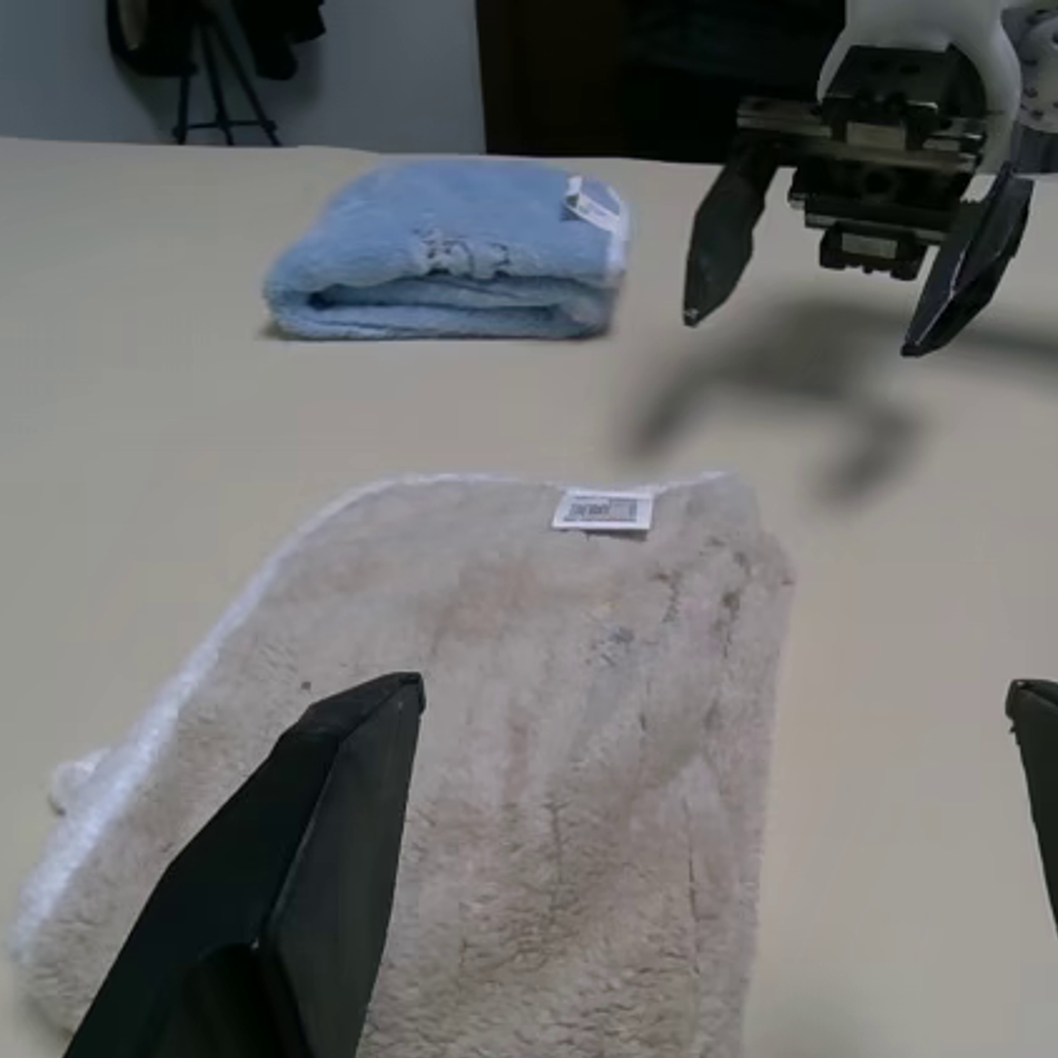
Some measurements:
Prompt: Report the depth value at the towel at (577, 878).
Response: 0.180 metres

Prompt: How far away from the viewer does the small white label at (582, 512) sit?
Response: 0.259 metres

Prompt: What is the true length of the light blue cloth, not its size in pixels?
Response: 0.152 metres

